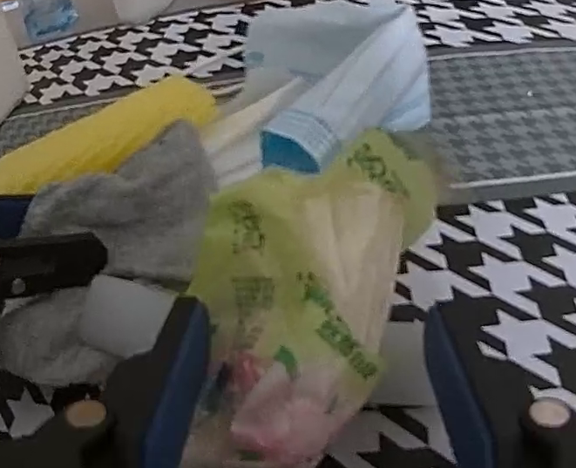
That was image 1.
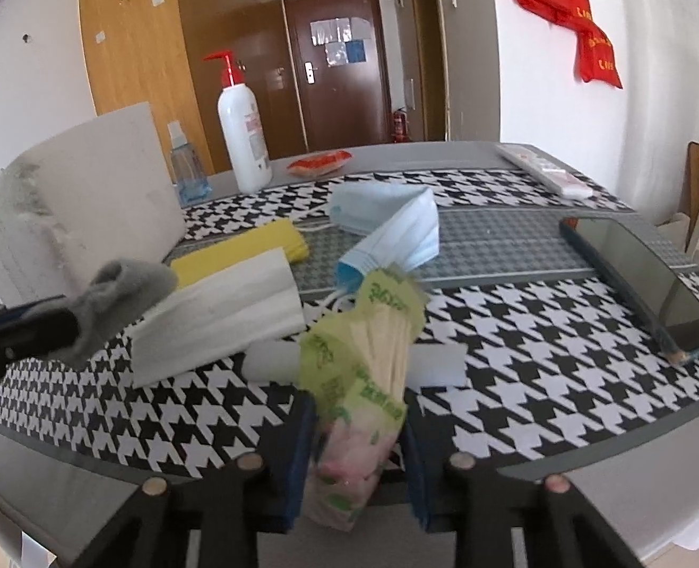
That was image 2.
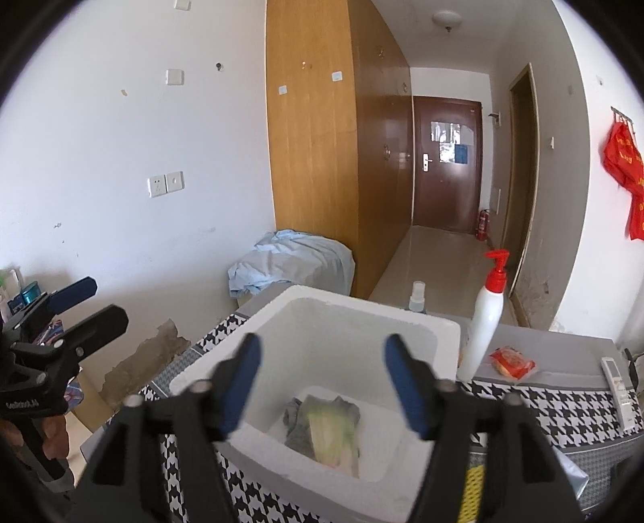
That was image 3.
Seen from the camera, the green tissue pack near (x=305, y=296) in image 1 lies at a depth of 4.4 inches.
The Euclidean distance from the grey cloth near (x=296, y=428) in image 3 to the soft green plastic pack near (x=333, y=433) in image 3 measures 1.6 inches.
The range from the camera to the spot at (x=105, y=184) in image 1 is 7.2 inches.
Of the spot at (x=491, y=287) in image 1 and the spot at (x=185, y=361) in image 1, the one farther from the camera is the spot at (x=491, y=287) in image 1.
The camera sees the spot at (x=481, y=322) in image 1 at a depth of 5.6 inches.
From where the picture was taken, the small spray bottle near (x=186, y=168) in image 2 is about 15.8 inches away.
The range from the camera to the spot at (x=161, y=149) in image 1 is 7.6 inches.
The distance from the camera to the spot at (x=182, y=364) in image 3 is 14.2 inches.
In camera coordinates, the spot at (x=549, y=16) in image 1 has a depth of 10.9 inches.
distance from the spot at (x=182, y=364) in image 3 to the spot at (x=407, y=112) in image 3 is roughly 130.1 inches
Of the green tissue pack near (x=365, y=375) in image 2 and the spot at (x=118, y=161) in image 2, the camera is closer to the green tissue pack near (x=365, y=375) in image 2.
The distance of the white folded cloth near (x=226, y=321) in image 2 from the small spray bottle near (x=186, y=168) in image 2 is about 13.1 inches.
